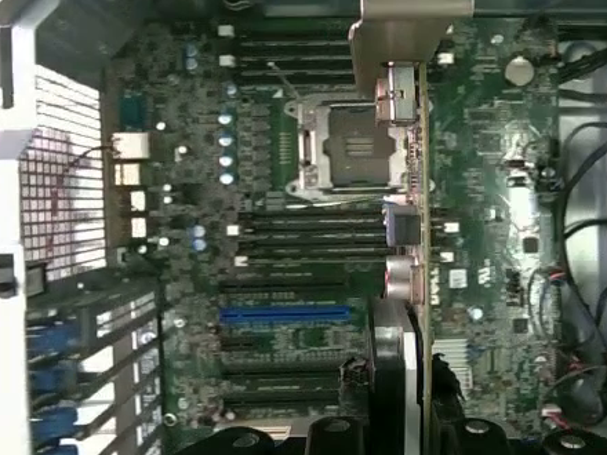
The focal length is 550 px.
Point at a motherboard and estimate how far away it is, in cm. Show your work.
Position in the image: (280, 215)
Opposite edges: (126, 236), (547, 214)
Size in pixels = √((547 - 126)² + (236 - 214)²) = 422 px
Actual size ≈ 29.3 cm
Depth = focal length · actual size / size in pixels = 550 · 29.3 / 422 = 38.2 cm
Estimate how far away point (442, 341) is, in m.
0.389
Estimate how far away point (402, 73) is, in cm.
13.8
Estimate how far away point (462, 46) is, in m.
0.382
